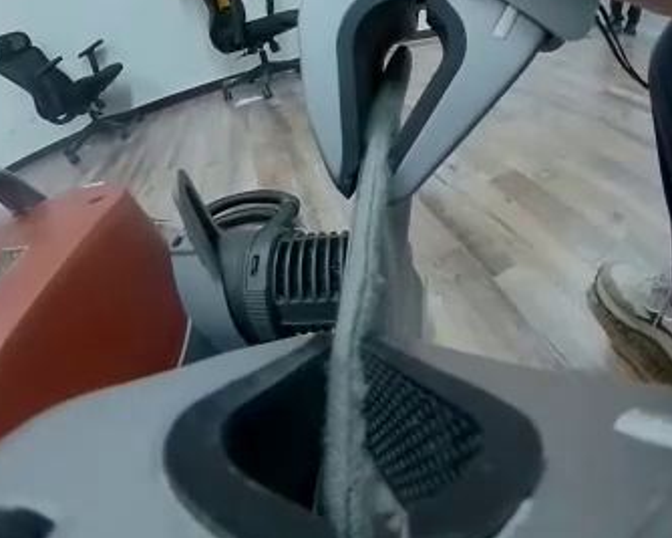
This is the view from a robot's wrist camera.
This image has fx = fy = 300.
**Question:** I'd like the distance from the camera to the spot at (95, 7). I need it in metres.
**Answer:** 1.334 metres

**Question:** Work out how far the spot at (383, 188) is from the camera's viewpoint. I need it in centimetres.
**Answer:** 12.7 centimetres

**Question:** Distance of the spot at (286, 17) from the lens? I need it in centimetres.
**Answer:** 147.5 centimetres

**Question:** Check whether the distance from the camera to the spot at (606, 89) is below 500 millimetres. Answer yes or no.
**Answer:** no

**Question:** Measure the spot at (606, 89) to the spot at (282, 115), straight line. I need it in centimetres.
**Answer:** 166.5 centimetres

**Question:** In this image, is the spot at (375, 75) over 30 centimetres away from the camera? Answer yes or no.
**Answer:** no

